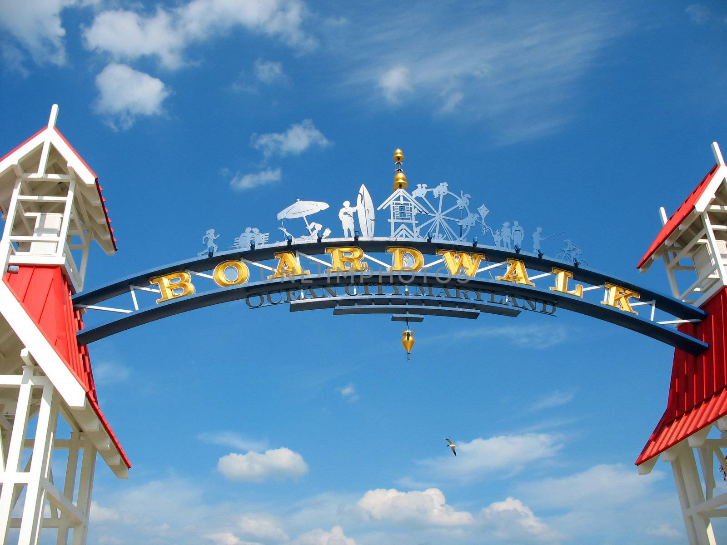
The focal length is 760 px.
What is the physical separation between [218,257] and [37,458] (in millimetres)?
5460

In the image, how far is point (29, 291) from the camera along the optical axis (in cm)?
1326

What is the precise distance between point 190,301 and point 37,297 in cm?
282

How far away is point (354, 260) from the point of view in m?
15.8

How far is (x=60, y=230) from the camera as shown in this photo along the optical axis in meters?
14.2

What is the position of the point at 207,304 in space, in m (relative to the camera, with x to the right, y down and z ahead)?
(-3.13, 0.64, 15.23)

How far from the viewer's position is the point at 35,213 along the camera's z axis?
46.7 ft

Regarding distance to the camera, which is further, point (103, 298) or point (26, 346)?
point (103, 298)

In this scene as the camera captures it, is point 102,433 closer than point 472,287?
Yes

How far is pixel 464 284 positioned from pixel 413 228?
5.53 feet

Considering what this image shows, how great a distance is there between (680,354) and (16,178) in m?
14.3

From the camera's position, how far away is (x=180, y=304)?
14859 millimetres

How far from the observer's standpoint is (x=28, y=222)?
14.7 m

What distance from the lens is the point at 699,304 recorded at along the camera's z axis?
1677 centimetres

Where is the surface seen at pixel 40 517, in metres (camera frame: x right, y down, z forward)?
(-4.89, 3.71, 11.45)

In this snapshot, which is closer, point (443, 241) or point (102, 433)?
point (102, 433)

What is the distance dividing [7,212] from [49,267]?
6.70ft

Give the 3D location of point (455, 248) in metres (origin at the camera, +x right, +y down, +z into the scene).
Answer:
(1.98, -0.51, 16.19)

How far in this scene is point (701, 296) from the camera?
16.7m

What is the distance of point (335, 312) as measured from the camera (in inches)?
611

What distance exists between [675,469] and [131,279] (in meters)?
11.8
